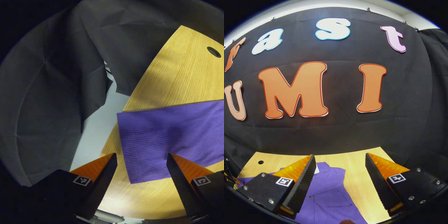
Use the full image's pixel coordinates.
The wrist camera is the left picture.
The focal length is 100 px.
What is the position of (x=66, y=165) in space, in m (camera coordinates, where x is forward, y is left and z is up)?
(0.827, 0.502, -0.568)

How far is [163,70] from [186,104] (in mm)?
91

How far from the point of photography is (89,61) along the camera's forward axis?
1.770 ft

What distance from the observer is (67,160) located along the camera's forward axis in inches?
32.23

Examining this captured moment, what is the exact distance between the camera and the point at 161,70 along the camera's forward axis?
0.171 m

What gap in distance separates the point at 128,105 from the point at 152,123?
53 millimetres

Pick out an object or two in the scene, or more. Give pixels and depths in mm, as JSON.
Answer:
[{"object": "wooden bench", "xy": [188, 74], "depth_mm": 156}]

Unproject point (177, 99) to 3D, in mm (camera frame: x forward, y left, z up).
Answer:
(154, -115, 28)

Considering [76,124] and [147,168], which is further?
[76,124]

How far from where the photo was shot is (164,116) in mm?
151

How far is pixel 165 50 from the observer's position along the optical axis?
7.03 inches

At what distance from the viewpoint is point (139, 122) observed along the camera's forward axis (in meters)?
0.159

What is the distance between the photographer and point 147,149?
148 mm

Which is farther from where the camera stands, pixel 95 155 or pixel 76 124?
pixel 95 155

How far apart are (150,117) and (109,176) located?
120 mm

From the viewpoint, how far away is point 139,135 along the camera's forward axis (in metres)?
0.155

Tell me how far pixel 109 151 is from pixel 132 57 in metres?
0.490

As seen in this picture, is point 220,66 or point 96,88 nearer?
point 220,66
